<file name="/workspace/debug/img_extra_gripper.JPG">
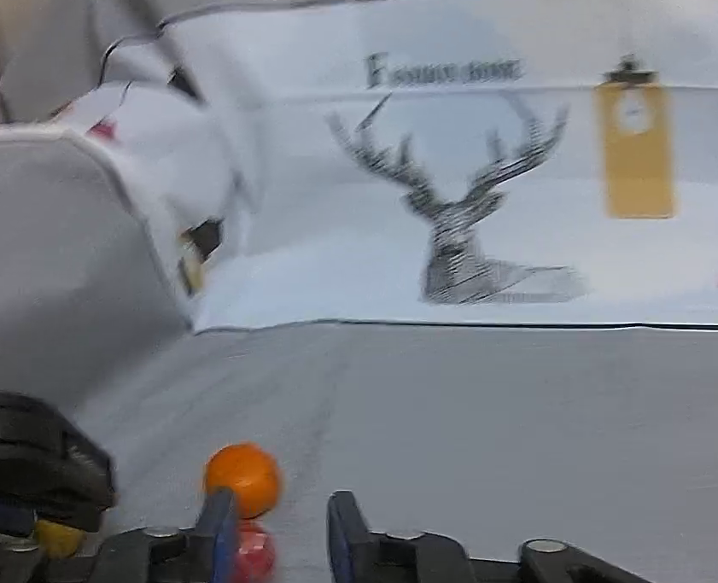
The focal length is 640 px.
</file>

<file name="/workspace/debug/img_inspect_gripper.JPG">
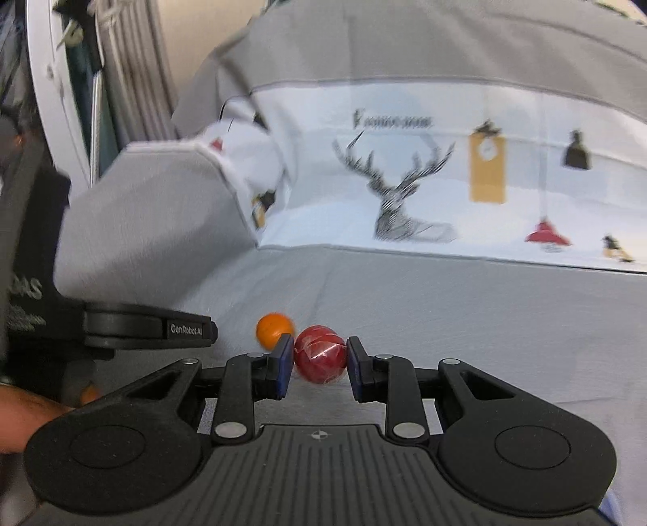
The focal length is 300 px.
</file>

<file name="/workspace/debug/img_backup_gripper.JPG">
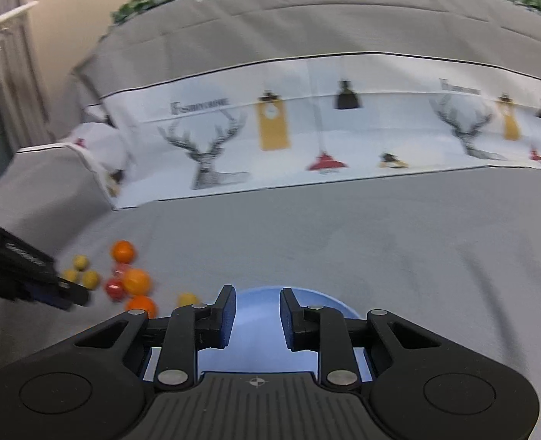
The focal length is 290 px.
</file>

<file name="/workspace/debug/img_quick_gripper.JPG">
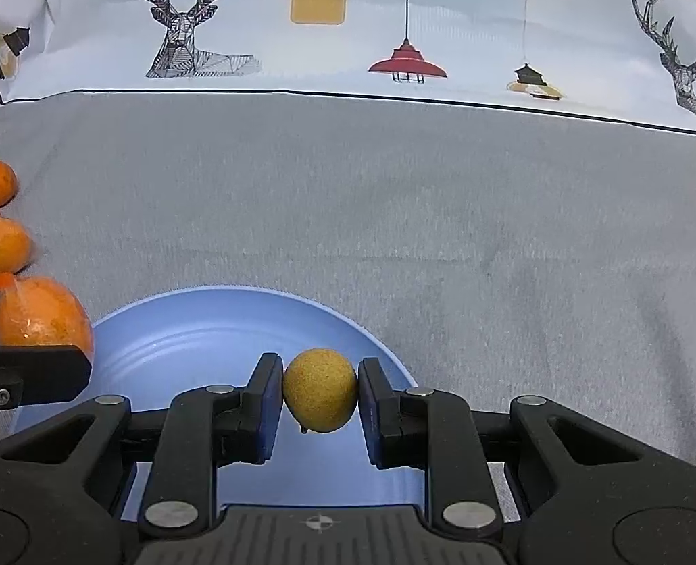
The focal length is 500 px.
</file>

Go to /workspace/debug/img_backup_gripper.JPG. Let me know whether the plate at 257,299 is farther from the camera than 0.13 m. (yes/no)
Yes
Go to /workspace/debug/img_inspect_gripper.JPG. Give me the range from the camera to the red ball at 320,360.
Maybe 0.126 m.
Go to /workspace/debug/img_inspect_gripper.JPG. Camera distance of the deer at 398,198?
Somewhere near 0.471 m.
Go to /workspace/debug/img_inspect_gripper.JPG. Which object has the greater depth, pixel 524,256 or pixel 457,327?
It would be pixel 524,256.
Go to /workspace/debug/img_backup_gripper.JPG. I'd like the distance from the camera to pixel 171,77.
Its depth is about 0.586 m.
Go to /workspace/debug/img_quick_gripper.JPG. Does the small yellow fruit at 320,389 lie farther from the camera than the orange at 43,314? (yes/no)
No
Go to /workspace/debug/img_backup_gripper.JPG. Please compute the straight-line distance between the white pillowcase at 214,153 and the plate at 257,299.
Around 0.416 m, point to point.
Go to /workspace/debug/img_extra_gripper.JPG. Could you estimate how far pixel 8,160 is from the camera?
It's 0.370 m away.
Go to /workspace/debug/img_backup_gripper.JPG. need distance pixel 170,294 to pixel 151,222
Looks like 0.192 m.
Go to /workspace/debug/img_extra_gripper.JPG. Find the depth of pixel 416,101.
0.527 m or so.
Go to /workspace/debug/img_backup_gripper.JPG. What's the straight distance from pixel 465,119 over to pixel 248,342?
Around 0.673 m.
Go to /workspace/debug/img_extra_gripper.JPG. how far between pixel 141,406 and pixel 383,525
roughly 0.195 m
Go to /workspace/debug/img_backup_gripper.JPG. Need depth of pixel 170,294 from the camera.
Maybe 0.354 m.
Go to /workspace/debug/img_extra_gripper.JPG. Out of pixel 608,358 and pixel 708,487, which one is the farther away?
That would be pixel 608,358.
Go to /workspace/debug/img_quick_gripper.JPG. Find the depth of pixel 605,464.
0.066 m.
